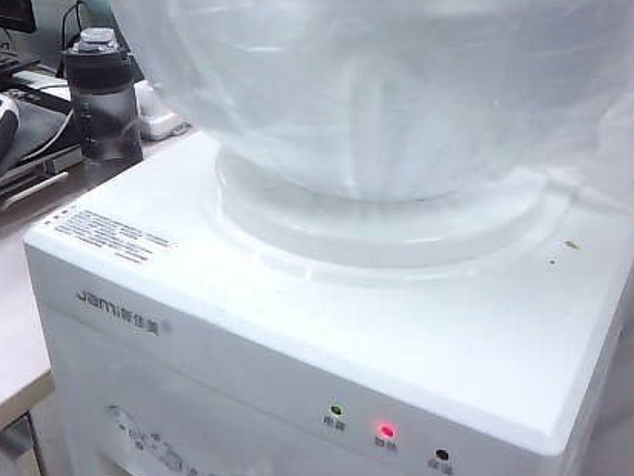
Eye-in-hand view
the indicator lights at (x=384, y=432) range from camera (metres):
0.30
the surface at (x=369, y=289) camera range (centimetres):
34
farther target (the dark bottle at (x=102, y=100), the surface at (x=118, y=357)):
dark bottle at (x=102, y=100)
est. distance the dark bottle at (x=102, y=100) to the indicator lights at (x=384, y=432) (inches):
22
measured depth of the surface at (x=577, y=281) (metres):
0.35
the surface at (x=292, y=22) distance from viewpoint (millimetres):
267
